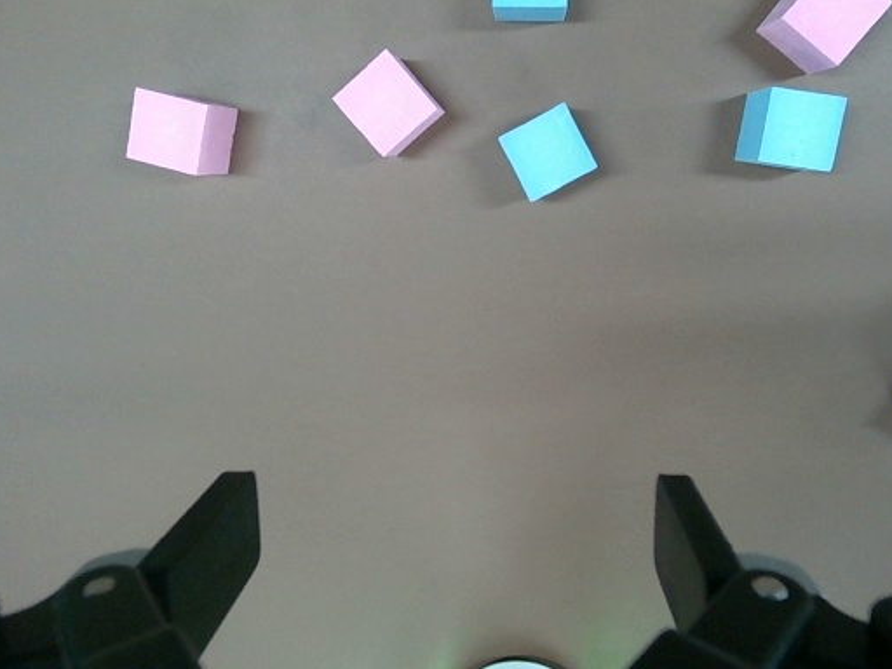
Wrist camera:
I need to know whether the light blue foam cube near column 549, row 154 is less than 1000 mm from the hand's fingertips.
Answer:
Yes.
